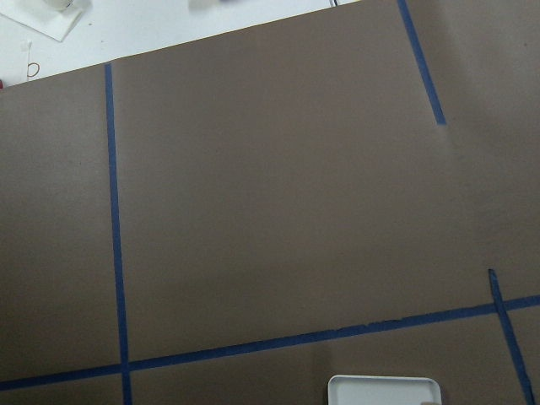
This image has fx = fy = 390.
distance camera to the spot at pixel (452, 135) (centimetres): 44.3
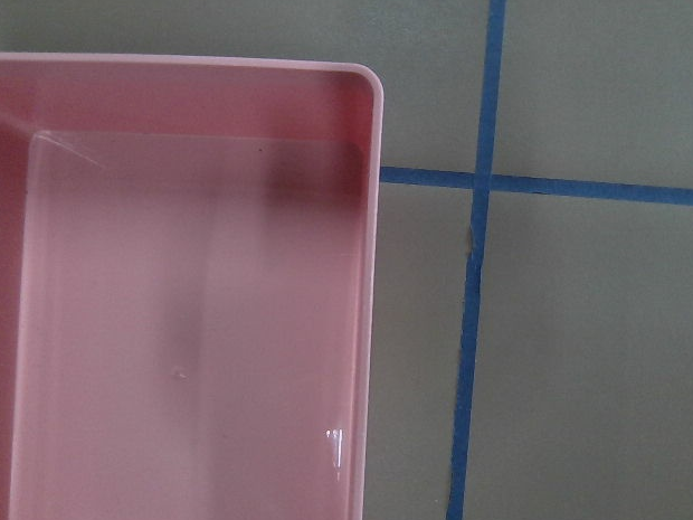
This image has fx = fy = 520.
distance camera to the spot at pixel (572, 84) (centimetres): 32.6
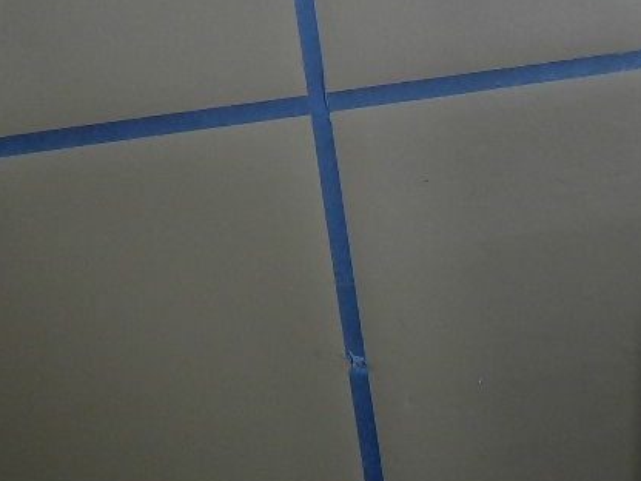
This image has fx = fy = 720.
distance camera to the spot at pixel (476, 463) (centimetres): 37.8
